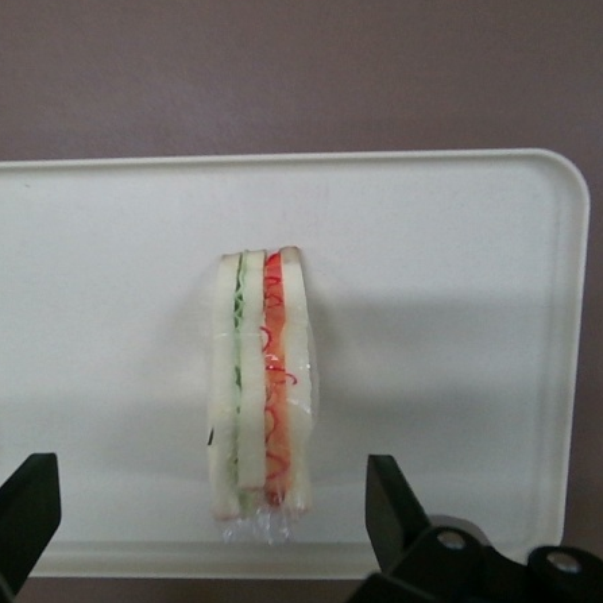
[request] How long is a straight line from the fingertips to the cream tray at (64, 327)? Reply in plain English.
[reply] From the end effector fingertips to the cream tray at (64, 327) it is 196 mm.
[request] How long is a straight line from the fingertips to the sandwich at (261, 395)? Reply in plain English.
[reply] From the end effector fingertips to the sandwich at (261, 395) it is 83 mm.
